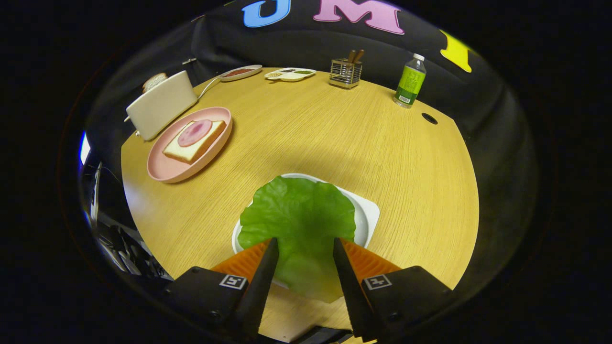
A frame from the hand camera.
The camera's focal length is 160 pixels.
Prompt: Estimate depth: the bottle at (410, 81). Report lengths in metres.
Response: Its depth is about 0.265 metres.

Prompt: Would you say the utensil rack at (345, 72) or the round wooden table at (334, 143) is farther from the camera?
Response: It's the utensil rack.

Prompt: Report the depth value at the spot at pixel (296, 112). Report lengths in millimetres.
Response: 300 millimetres.

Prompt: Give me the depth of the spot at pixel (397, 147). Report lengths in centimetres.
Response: About 24.5 centimetres from the camera.

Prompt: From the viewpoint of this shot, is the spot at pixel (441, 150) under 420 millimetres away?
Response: Yes

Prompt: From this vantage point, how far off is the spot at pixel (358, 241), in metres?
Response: About 0.152 metres from the camera.

